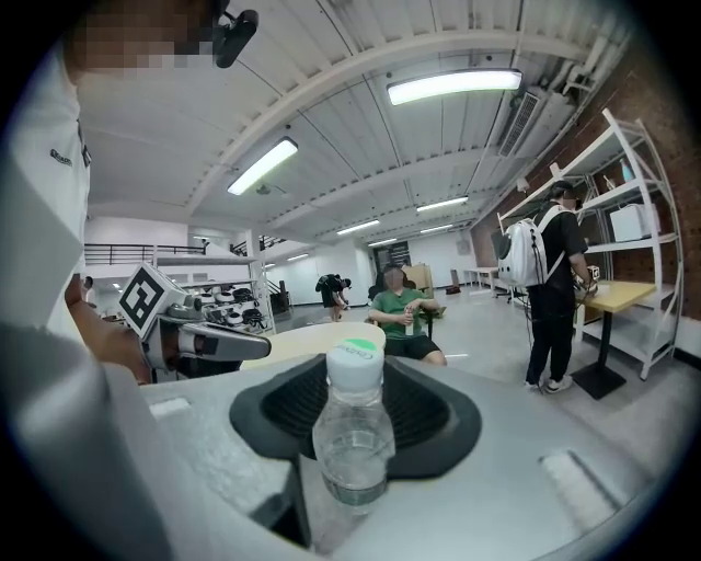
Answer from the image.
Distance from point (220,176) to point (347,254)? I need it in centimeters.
370.6cm
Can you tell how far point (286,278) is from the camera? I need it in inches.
219.1in
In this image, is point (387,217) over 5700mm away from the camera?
No
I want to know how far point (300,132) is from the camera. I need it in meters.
1.454m
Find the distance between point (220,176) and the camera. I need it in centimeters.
153.1cm
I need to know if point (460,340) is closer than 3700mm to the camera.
Yes
